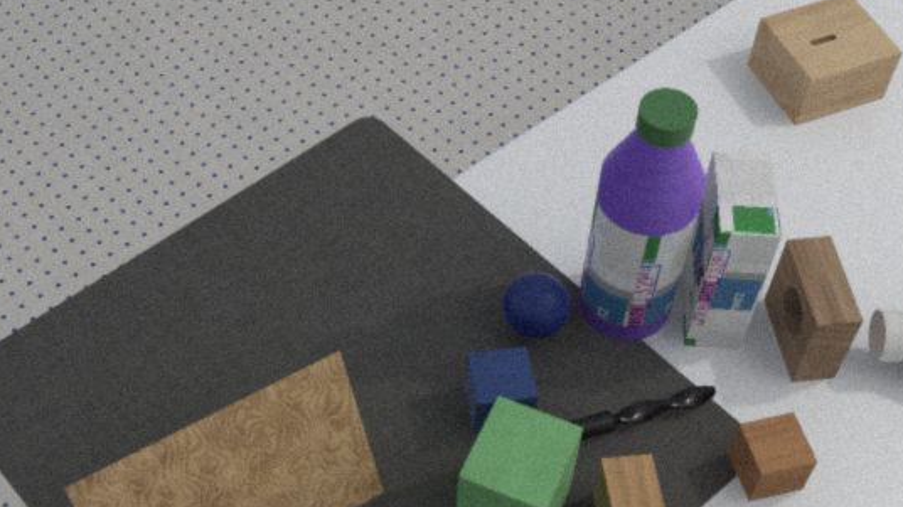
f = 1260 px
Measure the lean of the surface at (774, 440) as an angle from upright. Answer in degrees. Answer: about 90°
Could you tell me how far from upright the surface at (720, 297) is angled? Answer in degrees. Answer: about 0°
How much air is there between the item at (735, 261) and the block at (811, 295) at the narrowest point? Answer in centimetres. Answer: about 1.8 cm
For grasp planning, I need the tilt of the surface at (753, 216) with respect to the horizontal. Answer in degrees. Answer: about 0°
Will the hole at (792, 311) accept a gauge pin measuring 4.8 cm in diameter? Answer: no
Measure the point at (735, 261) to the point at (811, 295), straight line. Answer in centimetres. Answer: about 5.4 cm
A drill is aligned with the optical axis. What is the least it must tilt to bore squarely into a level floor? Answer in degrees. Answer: about 39°
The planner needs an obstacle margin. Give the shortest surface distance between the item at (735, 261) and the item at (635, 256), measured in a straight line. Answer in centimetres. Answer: about 0.7 cm
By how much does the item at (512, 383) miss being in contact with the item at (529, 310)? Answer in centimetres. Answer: about 2.0 cm
